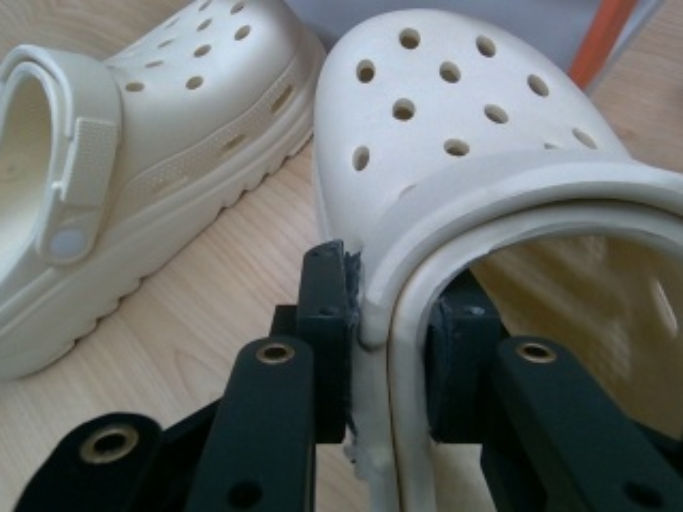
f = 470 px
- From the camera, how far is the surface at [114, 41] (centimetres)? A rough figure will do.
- Looks like 37 centimetres.
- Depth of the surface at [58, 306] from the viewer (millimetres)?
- Roughly 224 millimetres.
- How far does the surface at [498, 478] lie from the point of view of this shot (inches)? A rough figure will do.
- Around 3 inches.
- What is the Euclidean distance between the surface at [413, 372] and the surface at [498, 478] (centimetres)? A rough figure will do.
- Approximately 2 centimetres.
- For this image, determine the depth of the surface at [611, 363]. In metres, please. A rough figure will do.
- Depth: 0.17 metres.
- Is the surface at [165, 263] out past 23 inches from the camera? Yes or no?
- no
